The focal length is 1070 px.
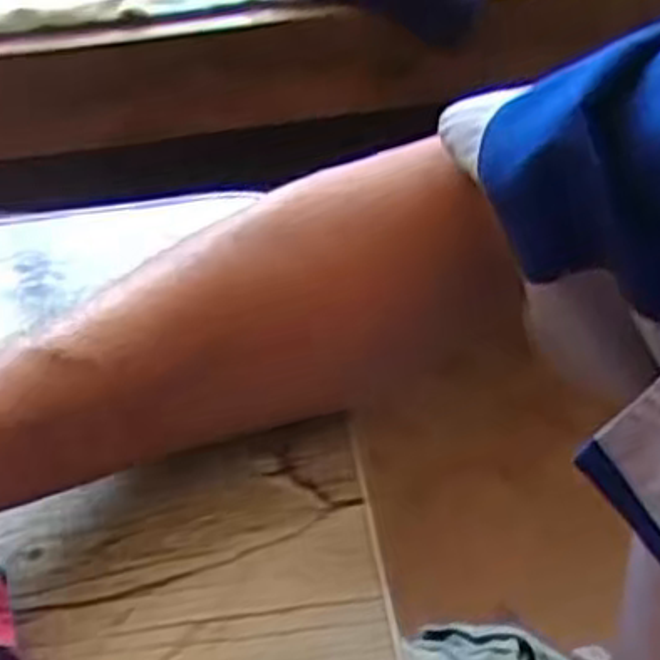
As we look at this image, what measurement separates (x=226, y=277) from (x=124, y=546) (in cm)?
10.1

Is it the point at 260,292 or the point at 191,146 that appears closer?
the point at 260,292

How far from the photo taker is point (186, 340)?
35.5 cm

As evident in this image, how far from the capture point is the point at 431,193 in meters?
0.389

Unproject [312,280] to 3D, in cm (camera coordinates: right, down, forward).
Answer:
(-0.6, -1.7, 37.6)

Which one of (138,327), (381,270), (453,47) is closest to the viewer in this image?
(138,327)

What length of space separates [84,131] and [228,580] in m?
0.751

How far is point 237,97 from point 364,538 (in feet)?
2.462

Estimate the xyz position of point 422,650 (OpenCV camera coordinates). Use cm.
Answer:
(4.7, 16.3, 55.5)

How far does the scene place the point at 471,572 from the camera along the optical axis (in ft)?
3.717

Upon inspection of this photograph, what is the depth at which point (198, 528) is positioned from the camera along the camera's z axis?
0.379 meters

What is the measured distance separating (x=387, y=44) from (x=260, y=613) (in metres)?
0.769

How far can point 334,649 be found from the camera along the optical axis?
1.130ft

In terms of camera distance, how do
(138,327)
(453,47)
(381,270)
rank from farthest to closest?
(453,47) > (381,270) > (138,327)

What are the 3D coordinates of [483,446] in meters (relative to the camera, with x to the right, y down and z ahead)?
(0.166, 0.126, 1.171)

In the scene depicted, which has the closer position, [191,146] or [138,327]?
[138,327]

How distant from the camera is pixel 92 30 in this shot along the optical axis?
99.1cm

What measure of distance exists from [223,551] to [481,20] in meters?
0.781

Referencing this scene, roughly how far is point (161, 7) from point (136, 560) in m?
0.737

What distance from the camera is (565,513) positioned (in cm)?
115.2

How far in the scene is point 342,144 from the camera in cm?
112.0

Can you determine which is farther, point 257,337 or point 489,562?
point 489,562

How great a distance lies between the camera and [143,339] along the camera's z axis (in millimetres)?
350
